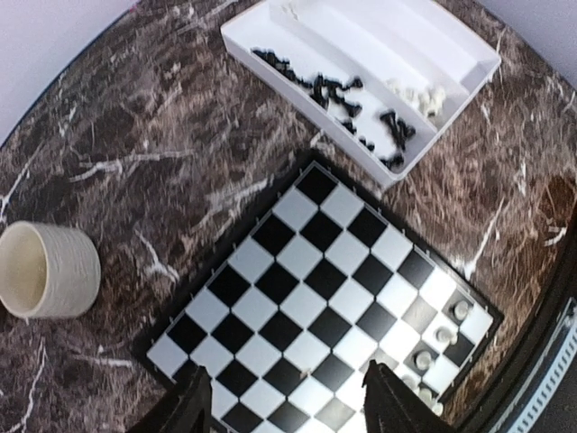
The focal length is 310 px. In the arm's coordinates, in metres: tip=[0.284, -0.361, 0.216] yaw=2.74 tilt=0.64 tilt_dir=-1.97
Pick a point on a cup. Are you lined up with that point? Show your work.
Cup: pixel (49, 262)
Going straight down, the gripper lands at: (287, 322)
Offset right in the image ~ -0.207 m
Offset up in the image ~ 0.046 m
Image right, in the arm's axes = (cos(yaw), sin(yaw)) = (cos(2.74), sin(2.74)) = (-0.920, 0.391)
Image up, in the arm's axes = (-sin(yaw), cos(yaw)) = (-0.391, -0.920)
Move = offset right * image right + offset up * image up = -0.207 * (-0.920, 0.391) + 0.046 * (-0.391, -0.920) = (0.172, -0.123) m
New position = tip + move = (0.284, -0.361) + (0.172, -0.123) = (0.456, -0.484) m
Distance to move = sqrt(0.172**2 + (-0.123)**2) = 0.211 m
Lined up (within 0.02 m)? 0.211 >= 0.02, so no
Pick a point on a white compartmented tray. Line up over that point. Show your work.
White compartmented tray: pixel (411, 42)
Going straight down, the gripper lands at: (287, 322)
Offset right in the image ~ 0.174 m
Offset up in the image ~ 0.333 m
Image right, in the arm's axes = (cos(yaw), sin(yaw)) = (cos(2.74), sin(2.74)) = (-0.920, 0.391)
Image up, in the arm's axes = (-sin(yaw), cos(yaw)) = (-0.391, -0.920)
Move = offset right * image right + offset up * image up = 0.174 * (-0.920, 0.391) + 0.333 * (-0.391, -0.920) = (-0.290, -0.238) m
New position = tip + move = (0.284, -0.361) + (-0.290, -0.238) = (-0.006, -0.599) m
Distance to move = sqrt((-0.290)**2 + (-0.238)**2) = 0.375 m
Already lined up (within 0.02 m)? 0.375 >= 0.02, so no
